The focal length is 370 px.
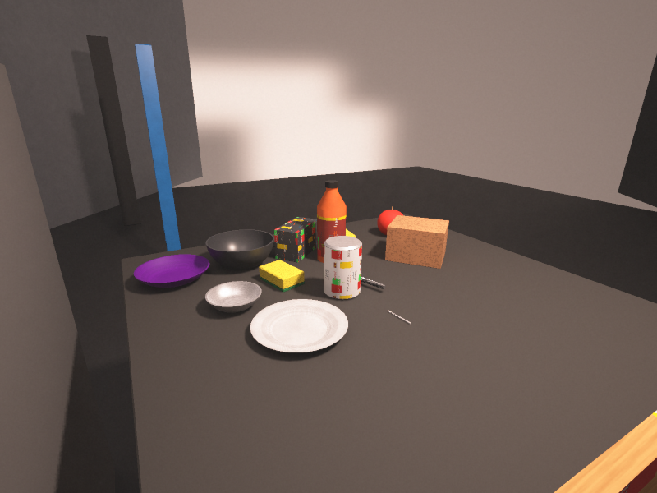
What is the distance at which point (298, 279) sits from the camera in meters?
0.77

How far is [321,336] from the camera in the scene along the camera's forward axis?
23.50 inches

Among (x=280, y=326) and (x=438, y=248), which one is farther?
(x=438, y=248)

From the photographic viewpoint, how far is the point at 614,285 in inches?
88.10

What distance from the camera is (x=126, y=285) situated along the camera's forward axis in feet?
2.54

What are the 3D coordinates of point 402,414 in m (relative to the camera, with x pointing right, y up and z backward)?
(0.091, -0.205, -0.451)

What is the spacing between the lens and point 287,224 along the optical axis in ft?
3.03

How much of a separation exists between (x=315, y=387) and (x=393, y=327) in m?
0.19

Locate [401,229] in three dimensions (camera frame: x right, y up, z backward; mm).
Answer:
(171, 40, -867)

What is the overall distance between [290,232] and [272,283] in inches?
5.99

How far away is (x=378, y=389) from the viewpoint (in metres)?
0.49

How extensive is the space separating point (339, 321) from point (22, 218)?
574mm

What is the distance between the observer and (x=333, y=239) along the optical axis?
721mm

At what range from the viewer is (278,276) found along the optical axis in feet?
2.46

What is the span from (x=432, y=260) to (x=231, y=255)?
18.03 inches

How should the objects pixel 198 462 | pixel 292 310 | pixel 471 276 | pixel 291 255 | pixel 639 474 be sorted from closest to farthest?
pixel 639 474, pixel 198 462, pixel 292 310, pixel 471 276, pixel 291 255

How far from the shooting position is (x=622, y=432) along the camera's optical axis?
427 millimetres

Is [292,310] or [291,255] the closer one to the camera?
[292,310]

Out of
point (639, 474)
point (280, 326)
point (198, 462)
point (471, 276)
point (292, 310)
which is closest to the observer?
point (639, 474)

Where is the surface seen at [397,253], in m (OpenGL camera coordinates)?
(0.166, -0.017, -0.890)

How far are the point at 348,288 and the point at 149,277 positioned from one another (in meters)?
0.43

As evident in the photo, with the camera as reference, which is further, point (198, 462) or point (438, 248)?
point (438, 248)

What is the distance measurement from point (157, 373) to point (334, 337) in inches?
10.24
